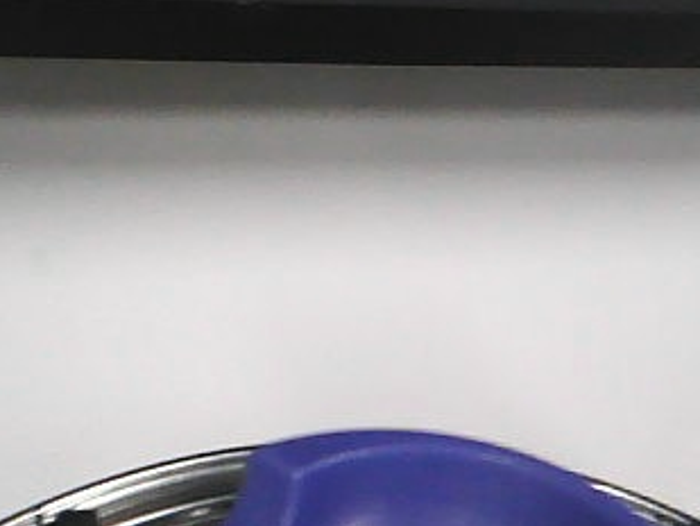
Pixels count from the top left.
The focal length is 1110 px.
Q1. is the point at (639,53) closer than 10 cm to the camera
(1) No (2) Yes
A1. (1)

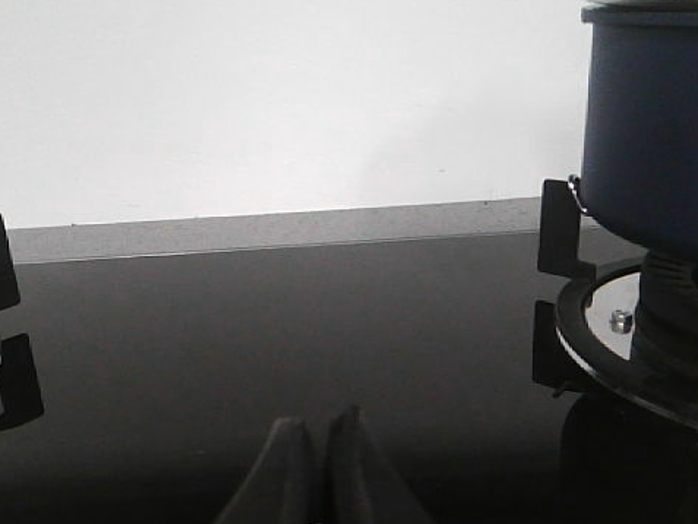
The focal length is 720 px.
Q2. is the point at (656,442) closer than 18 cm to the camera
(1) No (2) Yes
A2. (1)

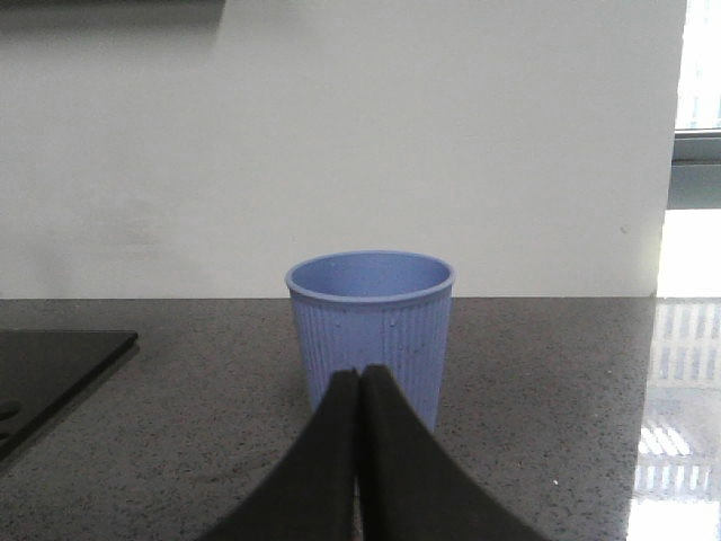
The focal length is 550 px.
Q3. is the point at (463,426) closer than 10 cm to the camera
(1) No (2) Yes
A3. (1)

